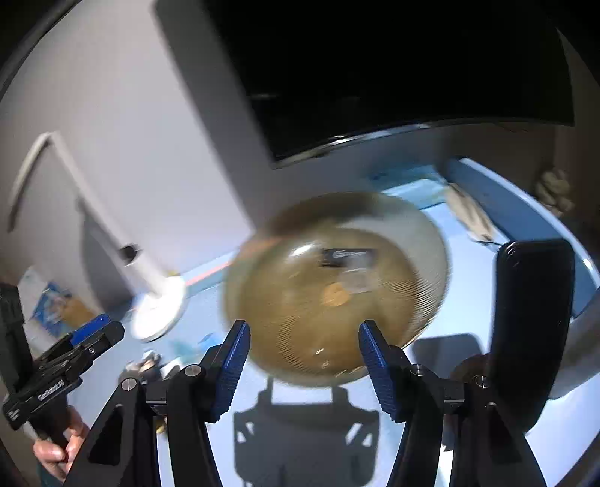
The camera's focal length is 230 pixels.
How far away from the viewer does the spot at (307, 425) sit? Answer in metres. 0.197m
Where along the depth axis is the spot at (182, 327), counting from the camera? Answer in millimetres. 352mm
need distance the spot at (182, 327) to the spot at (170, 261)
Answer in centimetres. 18.0cm
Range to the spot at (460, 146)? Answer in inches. 15.7in
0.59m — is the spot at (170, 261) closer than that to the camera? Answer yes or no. yes
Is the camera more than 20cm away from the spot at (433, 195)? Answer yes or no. yes
